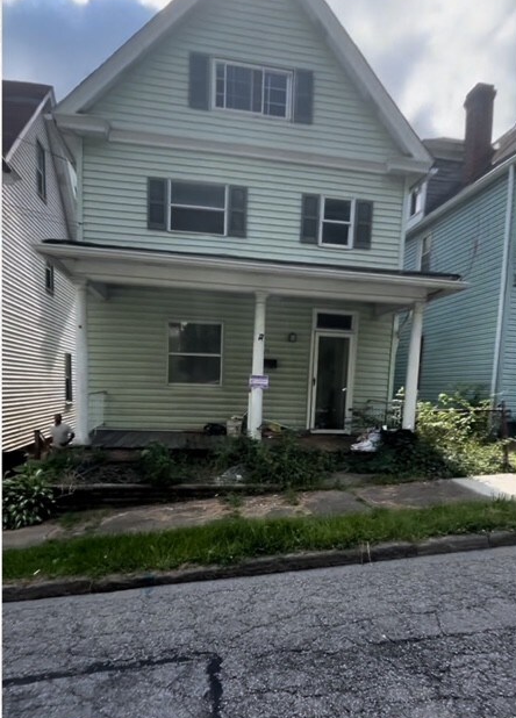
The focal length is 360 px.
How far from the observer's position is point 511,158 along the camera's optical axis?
681 cm

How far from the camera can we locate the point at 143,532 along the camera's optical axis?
3058mm

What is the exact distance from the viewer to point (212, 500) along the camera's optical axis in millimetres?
3888

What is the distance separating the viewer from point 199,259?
4.84m

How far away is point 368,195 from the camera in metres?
6.65

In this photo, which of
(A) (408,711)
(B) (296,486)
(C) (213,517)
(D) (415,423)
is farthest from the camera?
(D) (415,423)

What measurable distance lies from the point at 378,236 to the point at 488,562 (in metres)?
5.52

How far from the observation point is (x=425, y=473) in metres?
4.65

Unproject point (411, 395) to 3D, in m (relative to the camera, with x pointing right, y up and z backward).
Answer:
(2.35, -0.56, -5.53)

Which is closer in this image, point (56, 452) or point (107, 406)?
point (56, 452)

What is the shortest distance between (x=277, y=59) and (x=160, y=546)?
7416mm

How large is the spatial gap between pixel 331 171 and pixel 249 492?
221 inches

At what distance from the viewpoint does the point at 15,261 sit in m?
6.33

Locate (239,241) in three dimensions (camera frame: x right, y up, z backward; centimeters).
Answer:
(-31, 206, -636)

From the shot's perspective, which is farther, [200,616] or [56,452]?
[56,452]

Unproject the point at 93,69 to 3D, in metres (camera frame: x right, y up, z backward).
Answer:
(-2.39, 4.21, -5.31)

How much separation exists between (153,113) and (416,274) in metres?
5.00

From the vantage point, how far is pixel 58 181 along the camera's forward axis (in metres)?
8.58

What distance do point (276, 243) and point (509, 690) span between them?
19.8ft

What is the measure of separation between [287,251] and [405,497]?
4.40 m

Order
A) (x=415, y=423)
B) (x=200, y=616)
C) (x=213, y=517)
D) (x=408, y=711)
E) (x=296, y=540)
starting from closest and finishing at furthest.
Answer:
(x=408, y=711) < (x=200, y=616) < (x=296, y=540) < (x=213, y=517) < (x=415, y=423)

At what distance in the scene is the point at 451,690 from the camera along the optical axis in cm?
160
